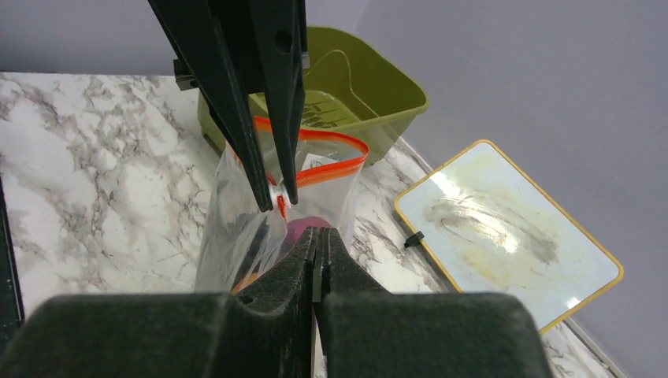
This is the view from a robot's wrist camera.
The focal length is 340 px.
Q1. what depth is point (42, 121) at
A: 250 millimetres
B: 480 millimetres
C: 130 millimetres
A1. B: 480 millimetres

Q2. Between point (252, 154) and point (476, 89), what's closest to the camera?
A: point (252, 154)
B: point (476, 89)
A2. A: point (252, 154)

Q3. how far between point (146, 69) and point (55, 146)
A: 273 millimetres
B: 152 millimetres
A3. A: 273 millimetres

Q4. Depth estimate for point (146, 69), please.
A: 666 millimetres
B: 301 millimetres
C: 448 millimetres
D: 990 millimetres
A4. A: 666 millimetres

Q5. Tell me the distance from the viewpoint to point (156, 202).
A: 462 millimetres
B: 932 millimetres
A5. A: 462 millimetres

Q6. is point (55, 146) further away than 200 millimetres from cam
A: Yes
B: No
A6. A: Yes

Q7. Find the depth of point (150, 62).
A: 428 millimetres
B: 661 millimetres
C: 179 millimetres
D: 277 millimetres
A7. B: 661 millimetres

